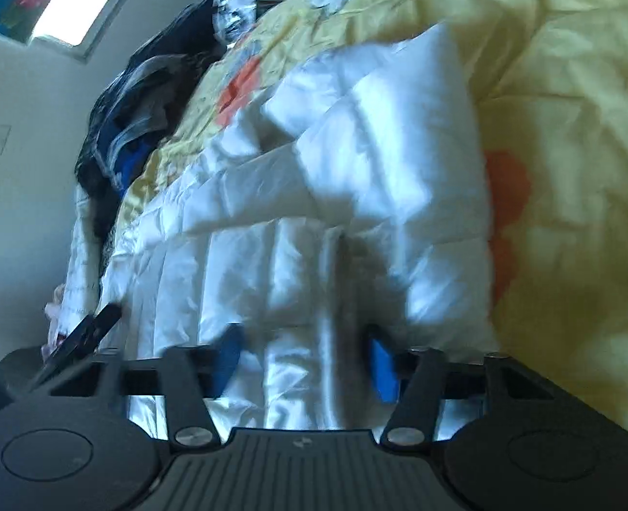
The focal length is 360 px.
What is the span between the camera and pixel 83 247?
2.863 ft

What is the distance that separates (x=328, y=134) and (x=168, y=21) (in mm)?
2090

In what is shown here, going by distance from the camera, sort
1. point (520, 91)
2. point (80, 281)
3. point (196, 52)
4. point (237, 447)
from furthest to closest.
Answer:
point (80, 281) > point (196, 52) > point (520, 91) > point (237, 447)

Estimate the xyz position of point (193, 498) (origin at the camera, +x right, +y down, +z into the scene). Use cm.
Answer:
(-1.7, 3.5, 4.1)

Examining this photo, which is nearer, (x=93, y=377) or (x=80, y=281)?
(x=93, y=377)

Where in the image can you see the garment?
(340,272)

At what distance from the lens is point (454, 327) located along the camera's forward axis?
10.9cm

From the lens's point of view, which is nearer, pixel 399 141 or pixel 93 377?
pixel 93 377

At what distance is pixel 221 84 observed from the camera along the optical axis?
47.1 cm

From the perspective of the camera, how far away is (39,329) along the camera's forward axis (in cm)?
178.5

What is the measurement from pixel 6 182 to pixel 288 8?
200.1cm

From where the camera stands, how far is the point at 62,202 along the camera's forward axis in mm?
1683

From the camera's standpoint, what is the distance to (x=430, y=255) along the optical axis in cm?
11.8

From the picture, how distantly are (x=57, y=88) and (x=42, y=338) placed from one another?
1559 millimetres

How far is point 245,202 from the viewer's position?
182mm

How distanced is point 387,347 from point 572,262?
3.31 inches

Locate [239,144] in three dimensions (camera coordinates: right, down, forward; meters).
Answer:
(-0.053, -0.079, 0.245)

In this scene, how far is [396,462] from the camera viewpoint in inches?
1.99
